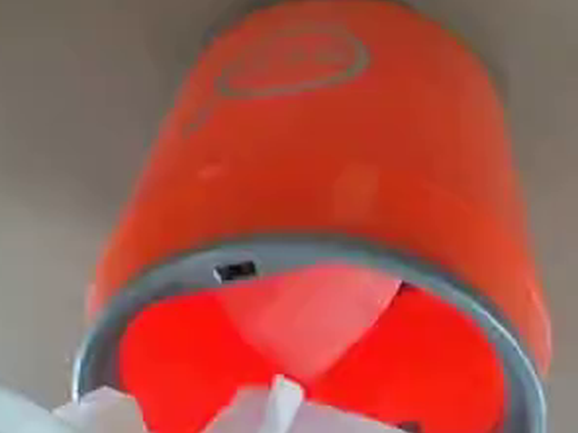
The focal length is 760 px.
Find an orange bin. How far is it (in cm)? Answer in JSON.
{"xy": [320, 234], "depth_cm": 21.9}
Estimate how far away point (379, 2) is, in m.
0.355
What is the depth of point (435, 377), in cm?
31.3
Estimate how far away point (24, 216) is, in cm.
47.3
